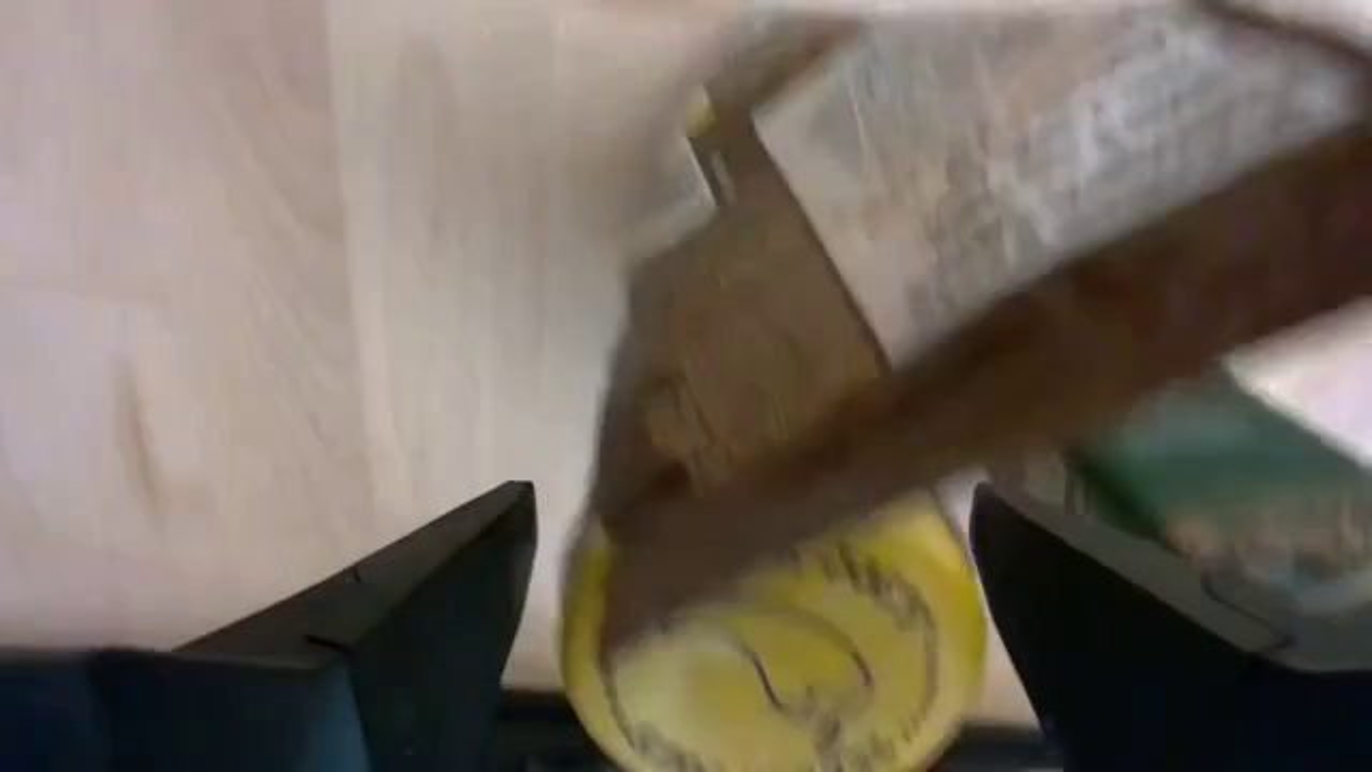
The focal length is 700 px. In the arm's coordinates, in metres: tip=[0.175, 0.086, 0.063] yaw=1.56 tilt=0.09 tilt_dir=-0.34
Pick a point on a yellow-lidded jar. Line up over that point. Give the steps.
Yellow-lidded jar: pixel (772, 646)
Going straight down, the gripper lands at: (757, 507)
Error right in the picture ~ 0.000 m
Error up in the picture ~ 0.006 m (measured in the arm's xy plane; from this camera angle, the point appears below the landing spot)
Picture right, in the arm's axes = (cos(yaw), sin(yaw)) = (cos(1.56), sin(1.56)) = (0.011, 1.000)
Picture up, in the arm's axes = (-sin(yaw), cos(yaw)) = (-1.000, 0.011)
Move = error right * picture right + error up * picture up = 0.000 * (0.011, 1.000) + 0.006 * (-1.000, 0.011) = (-0.006, 0.000) m
Target = tip + move = (0.175, 0.086) + (-0.006, 0.000) = (0.169, 0.086) m
Length of the move = sqrt((-0.006)**2 + 0.000**2) = 0.006 m
Lined up before the move (within 0.02 m)? 0.006 < 0.02, so yes
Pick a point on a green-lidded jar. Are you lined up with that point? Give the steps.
Green-lidded jar: pixel (1244, 494)
Going straight down, the gripper lands at: (757, 507)
Error right in the picture ~ 0.080 m
Error up in the picture ~ 0.000 m
Picture right, in the arm's axes = (cos(yaw), sin(yaw)) = (cos(1.56), sin(1.56)) = (0.011, 1.000)
Picture up, in the arm's axes = (-sin(yaw), cos(yaw)) = (-1.000, 0.011)
Move = error right * picture right + error up * picture up = 0.080 * (0.011, 1.000) + 0.000 * (-1.000, 0.011) = (0.001, 0.080) m
Target = tip + move = (0.175, 0.086) + (0.001, 0.080) = (0.176, 0.166) m
Length of the move = sqrt(0.001**2 + 0.080**2) = 0.080 m
Lined up (within 0.02 m)? 0.080 >= 0.02, so no
